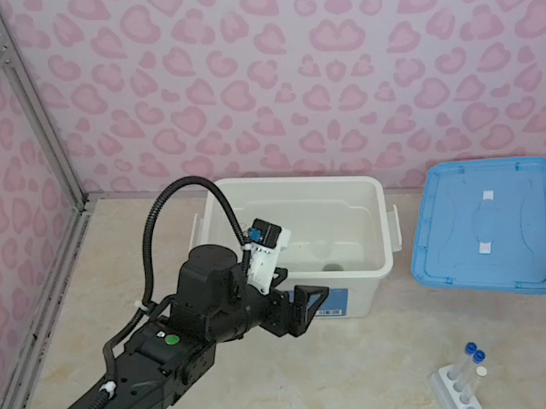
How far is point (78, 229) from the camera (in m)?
1.200
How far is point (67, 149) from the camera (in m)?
1.166
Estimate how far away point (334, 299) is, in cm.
94.6
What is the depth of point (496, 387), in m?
0.930
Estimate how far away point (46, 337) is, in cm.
101.6
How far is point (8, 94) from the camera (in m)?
1.007
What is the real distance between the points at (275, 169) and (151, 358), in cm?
71.5
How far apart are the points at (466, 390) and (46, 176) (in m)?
0.946
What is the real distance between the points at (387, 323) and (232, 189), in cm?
38.7
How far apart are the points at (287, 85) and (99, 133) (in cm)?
41.6
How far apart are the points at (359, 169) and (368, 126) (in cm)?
12.2
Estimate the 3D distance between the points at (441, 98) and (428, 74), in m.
0.065
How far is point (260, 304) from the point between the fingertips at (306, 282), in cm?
11.6
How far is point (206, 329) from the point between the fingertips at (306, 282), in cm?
21.5
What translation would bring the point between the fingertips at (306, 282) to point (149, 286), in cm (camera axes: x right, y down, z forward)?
-18.6, -0.7, -15.2
